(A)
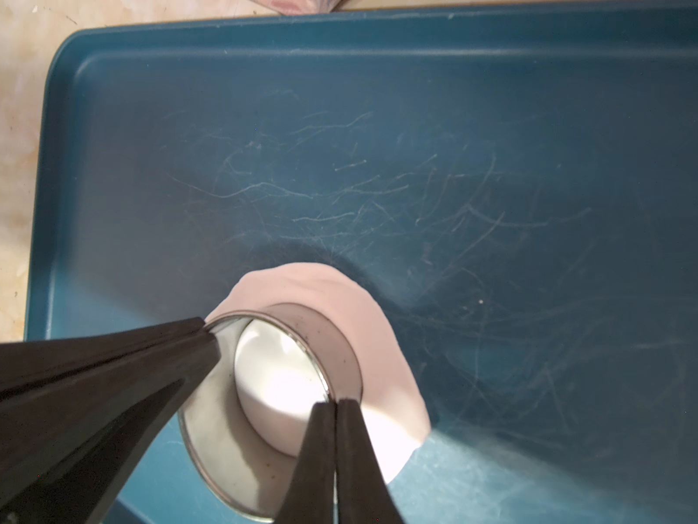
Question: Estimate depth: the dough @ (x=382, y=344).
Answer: roughly 4.6 inches

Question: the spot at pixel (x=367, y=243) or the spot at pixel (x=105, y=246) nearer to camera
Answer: the spot at pixel (x=367, y=243)

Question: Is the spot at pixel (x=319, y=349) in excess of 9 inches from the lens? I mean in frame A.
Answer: no

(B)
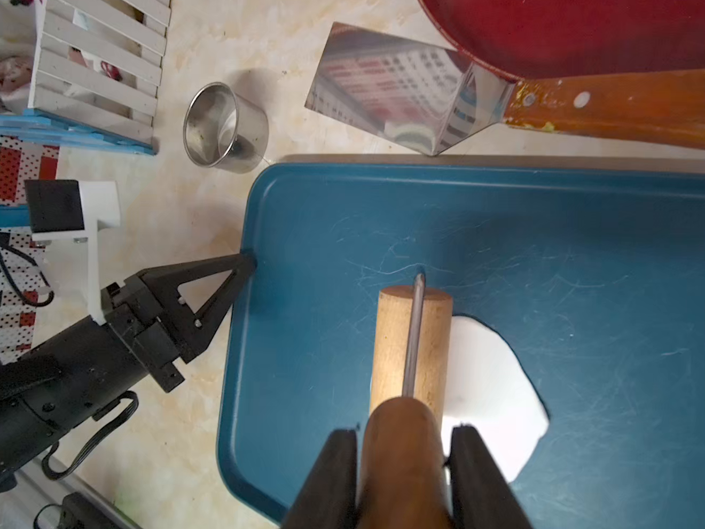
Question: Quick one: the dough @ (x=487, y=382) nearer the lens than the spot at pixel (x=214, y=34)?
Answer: yes

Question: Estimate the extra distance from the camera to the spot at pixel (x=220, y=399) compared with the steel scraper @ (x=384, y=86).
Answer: roughly 3.3 inches

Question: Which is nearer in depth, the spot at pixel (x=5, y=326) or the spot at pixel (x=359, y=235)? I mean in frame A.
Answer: the spot at pixel (x=359, y=235)

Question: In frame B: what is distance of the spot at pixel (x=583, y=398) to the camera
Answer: roughly 7.6 inches

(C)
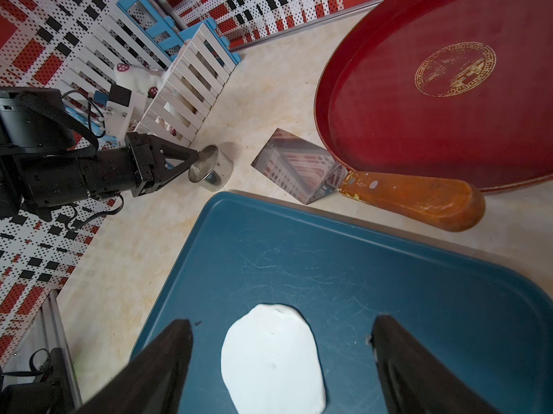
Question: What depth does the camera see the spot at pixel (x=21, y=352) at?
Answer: roughly 21.4 inches

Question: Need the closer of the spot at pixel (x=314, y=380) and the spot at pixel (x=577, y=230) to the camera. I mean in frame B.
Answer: the spot at pixel (x=577, y=230)

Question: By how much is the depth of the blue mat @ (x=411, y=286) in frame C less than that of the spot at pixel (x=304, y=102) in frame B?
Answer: 5.2 inches

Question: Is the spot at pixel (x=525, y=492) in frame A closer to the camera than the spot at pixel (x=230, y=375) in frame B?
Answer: yes

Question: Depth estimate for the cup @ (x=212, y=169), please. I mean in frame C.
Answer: roughly 14.6 inches

